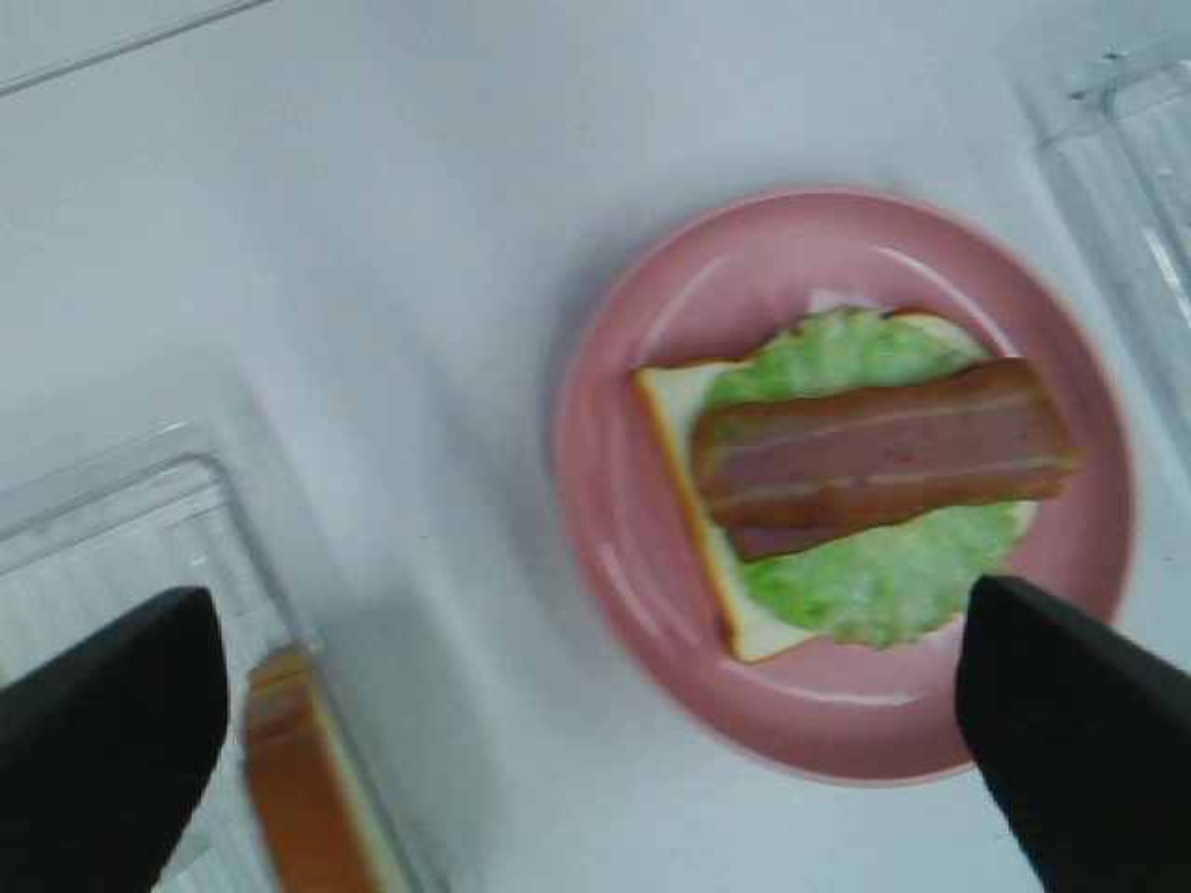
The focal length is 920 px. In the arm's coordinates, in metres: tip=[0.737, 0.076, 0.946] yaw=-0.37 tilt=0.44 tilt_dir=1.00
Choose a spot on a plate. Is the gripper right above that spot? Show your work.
Plate: pixel (838, 711)
Going straight down, the gripper lands at: (522, 527)
Offset right in the picture: about 0.114 m
Offset up in the picture: about -0.063 m
Picture right, in the arm's axes = (cos(yaw), sin(yaw)) = (cos(-0.37), sin(-0.37)) = (0.932, -0.362)
Picture up, in the arm's axes = (-sin(yaw), cos(yaw)) = (0.362, 0.932)
Move = offset right * picture right + offset up * picture up = 0.114 * (0.932, -0.362) + (-0.063) * (0.362, 0.932) = (0.083, -0.100) m
Target = tip + move = (0.737, 0.076) + (0.083, -0.100) = (0.820, -0.024) m
Distance to move = sqrt(0.083^2 + (-0.100)^2) = 0.130 m
Lined up (within 0.02 m)? 0.130 >= 0.02, so no
